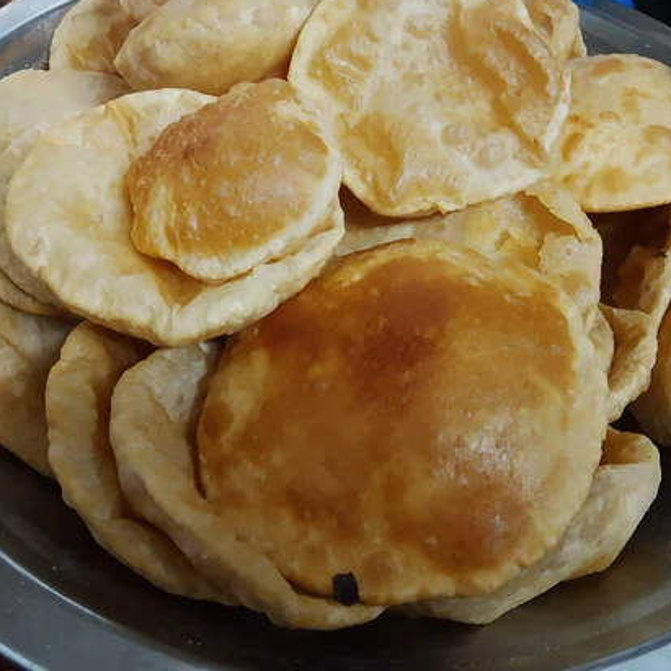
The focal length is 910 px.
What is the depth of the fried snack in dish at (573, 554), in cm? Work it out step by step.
Endpoints: (444, 619), (651, 440)
True span ≈ 8.7 cm
Span in pixels = √((651 - 444)² + (619 - 440)²) = 274 px
Distance = focal length × true span / span in pixels = 910 × 8.7 / 274 = 28.9 cm
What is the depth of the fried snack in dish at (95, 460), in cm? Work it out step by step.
Endpoints: (77, 324), (176, 595)
True span ≈ 9.5 cm
Span in pixels = √((176 - 77)² + (595 - 324)²) = 289 px
Distance = focal length × true span / span in pixels = 910 × 9.5 / 289 = 29.9 cm
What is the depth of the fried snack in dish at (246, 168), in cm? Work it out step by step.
Endpoints: (133, 244), (326, 134)
True span ≈ 7.6 cm
Span in pixels = √((326 - 133)² + (244 - 134)²) = 222 px
Distance = focal length × true span / span in pixels = 910 × 7.6 / 222 = 31.2 cm
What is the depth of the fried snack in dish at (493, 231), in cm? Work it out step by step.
Endpoints: (343, 195), (601, 271)
True span ≈ 10.8 cm
Span in pixels = √((601 - 343)² + (271 - 195)²) = 269 px
Distance = focal length × true span / span in pixels = 910 × 10.8 / 269 = 36.5 cm
